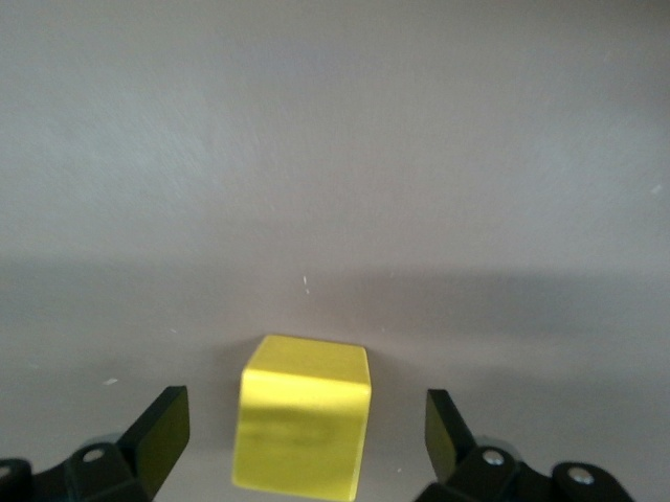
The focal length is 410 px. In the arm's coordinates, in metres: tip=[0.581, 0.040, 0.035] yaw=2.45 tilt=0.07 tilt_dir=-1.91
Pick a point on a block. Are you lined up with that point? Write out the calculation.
Block: at (305, 429)
Where the gripper would land: (310, 399)
Error right in the image ≈ -0.001 m
Error up in the image ≈ -0.006 m
Image right, in the arm's axes = (cos(yaw), sin(yaw)) = (cos(2.45), sin(2.45)) = (-0.770, 0.638)
Image up, in the arm's axes = (-sin(yaw), cos(yaw)) = (-0.638, -0.770)
Move = error right · image right + error up · image up = -0.001 · (-0.770, 0.638) + (-0.006) · (-0.638, -0.770) = (0.005, 0.004) m
New position = tip + move = (0.581, 0.040) + (0.005, 0.004) = (0.586, 0.044) m
Length of the move = √(0.005² + 0.004²) = 0.006 m
Lined up (within 0.02 m)? 0.006 < 0.02, so yes
